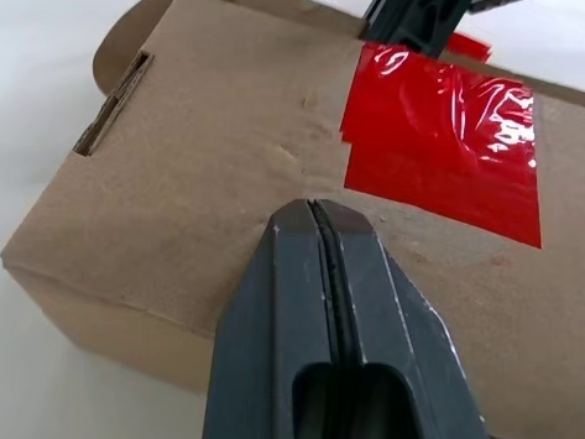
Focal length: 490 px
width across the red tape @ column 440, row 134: 48 mm
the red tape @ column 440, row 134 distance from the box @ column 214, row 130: 55 mm
